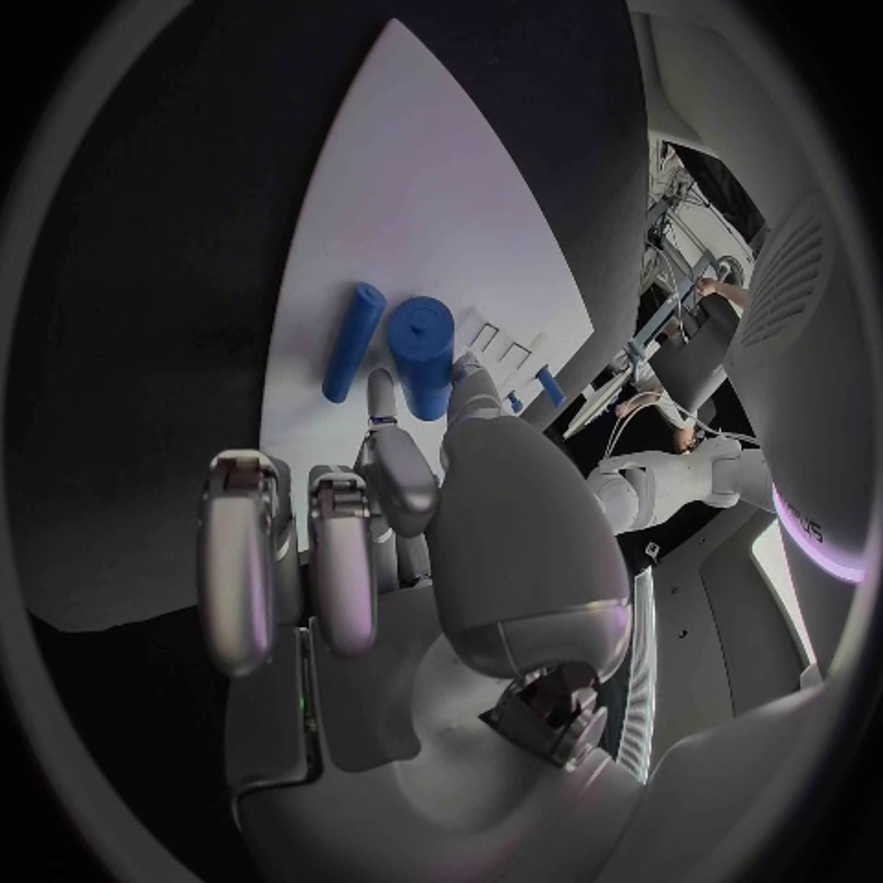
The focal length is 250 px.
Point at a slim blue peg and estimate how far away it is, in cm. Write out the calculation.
Location: (352, 339)
Opposite edges: (331, 401), (373, 288)
Span in the image = √((373 - 331)² + (401 - 288)²) = 121 px
Real span ≈ 5.1 cm
Distance from the camera = focal length × real span / span in the image = 250 × 5.1 / 121 = 10.5 cm
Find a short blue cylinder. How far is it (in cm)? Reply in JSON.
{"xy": [425, 355], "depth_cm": 11.0}
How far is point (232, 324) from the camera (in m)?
0.079
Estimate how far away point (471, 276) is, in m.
0.131
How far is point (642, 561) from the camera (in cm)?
219.4
